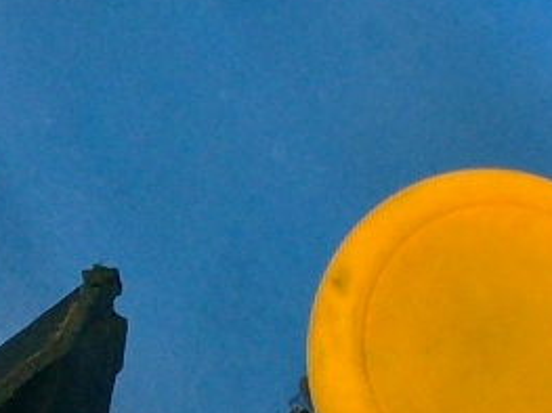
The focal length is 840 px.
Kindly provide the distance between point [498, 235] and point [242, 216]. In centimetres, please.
8.4 centimetres

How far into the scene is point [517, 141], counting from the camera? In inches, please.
6.6 inches

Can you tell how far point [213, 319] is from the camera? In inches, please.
6.2 inches

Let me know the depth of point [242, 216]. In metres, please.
0.164 metres

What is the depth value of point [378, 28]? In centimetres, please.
17.9 centimetres

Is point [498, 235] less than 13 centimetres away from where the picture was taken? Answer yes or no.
yes

